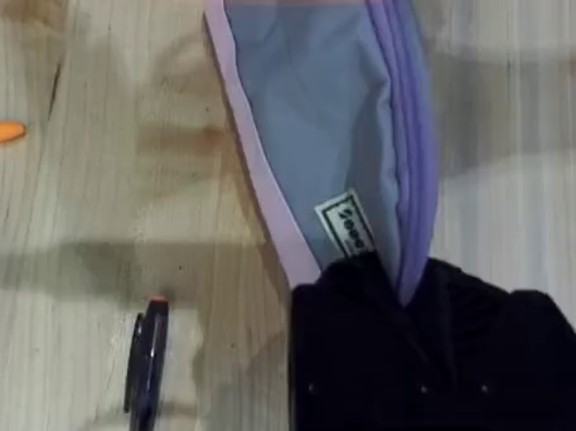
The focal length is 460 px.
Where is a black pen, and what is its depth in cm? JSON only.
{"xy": [146, 371], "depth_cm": 22.4}
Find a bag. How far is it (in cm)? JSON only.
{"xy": [322, 126], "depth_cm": 19.3}
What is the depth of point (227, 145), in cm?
25.6
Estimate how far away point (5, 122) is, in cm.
22.8
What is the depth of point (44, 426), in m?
0.216
